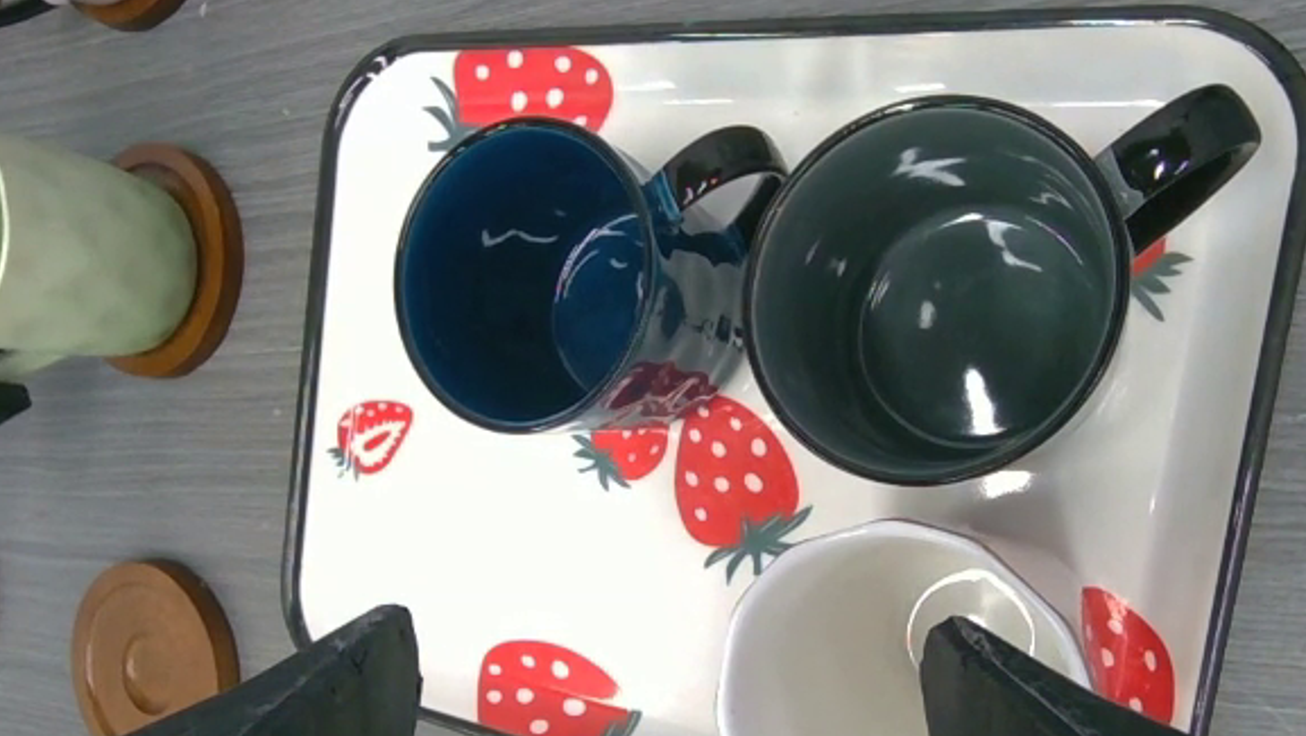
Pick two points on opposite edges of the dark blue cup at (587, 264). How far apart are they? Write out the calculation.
Physical size ≈ 8.1 cm
Opposite edges: (582, 429), (592, 133)
Size in pixels = sqrt((592 - 582)^2 + (429 - 133)^2) = 296 px
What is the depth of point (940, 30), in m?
0.300
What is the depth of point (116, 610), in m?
0.481
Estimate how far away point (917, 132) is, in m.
0.240
